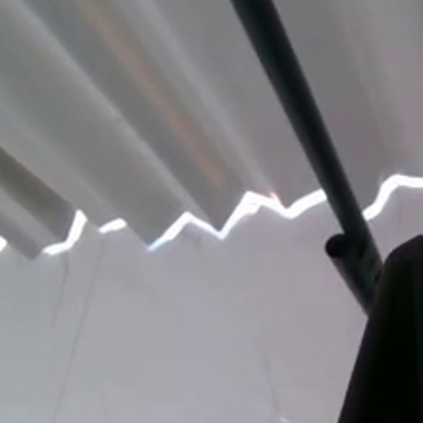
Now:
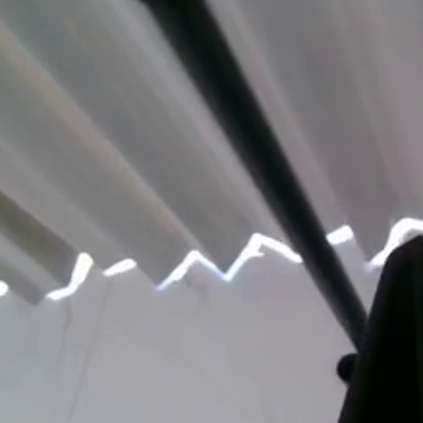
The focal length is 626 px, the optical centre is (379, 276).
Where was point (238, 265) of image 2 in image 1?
[232, 223]
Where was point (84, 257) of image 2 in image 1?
[79, 215]
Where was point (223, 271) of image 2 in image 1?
[216, 229]
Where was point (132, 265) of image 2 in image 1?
[124, 225]
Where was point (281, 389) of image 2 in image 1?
[276, 332]
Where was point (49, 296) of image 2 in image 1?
[46, 250]
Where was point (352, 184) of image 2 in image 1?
[343, 131]
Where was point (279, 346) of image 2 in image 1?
[273, 292]
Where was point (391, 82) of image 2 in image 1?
[380, 24]
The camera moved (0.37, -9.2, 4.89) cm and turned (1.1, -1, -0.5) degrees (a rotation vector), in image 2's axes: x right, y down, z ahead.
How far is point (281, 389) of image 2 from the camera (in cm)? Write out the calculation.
Same point in image 1: (276, 332)
Lens distortion: small
Corrected for the turn = (276, 332) rotated by (-1.1, 1, 0.5) degrees = (286, 343)
Disparity in y = 343 − 389 = -46 px
Pixels from centre = 343 − 276 = 67 px
Depth = (focal length × move down − pixels from centre × move ahead) ÷ disparity = (626 × (-9.2) − 67 × 4.89) ÷ (-46) = (-5759.2 − 327.63) ÷ (-46) = -6086.83 ÷ (-46) = 132.3 cm
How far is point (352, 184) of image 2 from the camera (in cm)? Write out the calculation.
Same point in image 1: (343, 131)
Lens distortion: small
Corrected for the turn = (343, 131) rotated by (-1.1, 1, 0.5) degrees = (355, 143)
Disparity in y = 143 − 184 = -41 px
Pixels from centre = 143 − 276 = -133 px
Depth = (focal length × move down − pixels from centre × move ahead) ÷ disparity = (626 × (-9.2) − (-133) × 4.89) ÷ (-41) = (-5759.2 − (-650.37)) ÷ (-41) = -5108.83 ÷ (-41) = 124.6 cm
